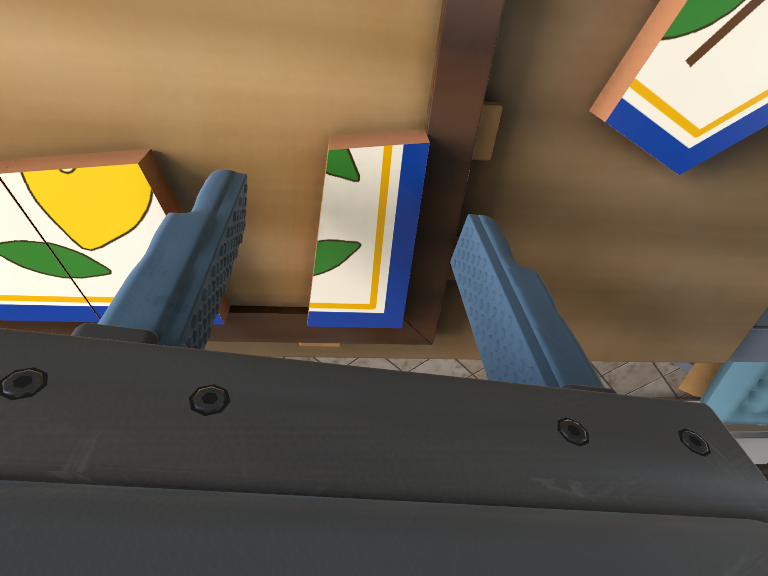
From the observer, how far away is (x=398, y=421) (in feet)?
0.202

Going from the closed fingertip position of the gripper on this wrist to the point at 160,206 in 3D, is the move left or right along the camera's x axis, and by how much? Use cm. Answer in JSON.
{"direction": "left", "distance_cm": 6.8}

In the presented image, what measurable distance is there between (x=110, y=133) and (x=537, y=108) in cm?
14.8

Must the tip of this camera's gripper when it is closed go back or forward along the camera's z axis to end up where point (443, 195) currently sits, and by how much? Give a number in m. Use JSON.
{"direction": "forward", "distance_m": 0.022}

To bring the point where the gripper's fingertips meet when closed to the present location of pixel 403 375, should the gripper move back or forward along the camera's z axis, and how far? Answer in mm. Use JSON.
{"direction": "back", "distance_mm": 82}

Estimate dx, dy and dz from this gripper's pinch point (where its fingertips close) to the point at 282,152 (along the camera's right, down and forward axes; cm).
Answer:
(-2.7, -2.6, 1.3)

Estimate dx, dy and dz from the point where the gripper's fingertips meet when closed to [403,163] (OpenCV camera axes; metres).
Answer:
(0.015, -0.020, 0.004)

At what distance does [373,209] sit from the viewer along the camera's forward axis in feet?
0.541

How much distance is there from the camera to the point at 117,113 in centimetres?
15.2

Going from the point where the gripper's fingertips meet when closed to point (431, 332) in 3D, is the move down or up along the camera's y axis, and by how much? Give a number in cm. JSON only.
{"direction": "down", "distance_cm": 4.2}

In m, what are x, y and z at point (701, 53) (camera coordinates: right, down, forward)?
(0.100, -0.074, 0.146)

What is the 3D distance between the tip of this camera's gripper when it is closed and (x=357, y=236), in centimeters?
2.0

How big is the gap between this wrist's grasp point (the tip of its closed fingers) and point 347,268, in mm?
32

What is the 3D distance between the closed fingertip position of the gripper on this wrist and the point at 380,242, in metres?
0.024

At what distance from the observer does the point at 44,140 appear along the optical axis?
0.511 ft

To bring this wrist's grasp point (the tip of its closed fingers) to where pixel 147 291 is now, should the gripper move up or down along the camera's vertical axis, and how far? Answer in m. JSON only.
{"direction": "down", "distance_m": 0.022}

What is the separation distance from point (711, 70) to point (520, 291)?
0.105m

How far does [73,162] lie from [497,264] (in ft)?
0.460

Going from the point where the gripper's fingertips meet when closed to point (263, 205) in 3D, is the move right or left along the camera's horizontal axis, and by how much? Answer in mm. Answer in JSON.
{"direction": "left", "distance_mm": 37}

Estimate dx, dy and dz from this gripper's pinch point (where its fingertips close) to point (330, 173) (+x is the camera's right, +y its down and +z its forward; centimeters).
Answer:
(-0.9, -1.7, 0.5)
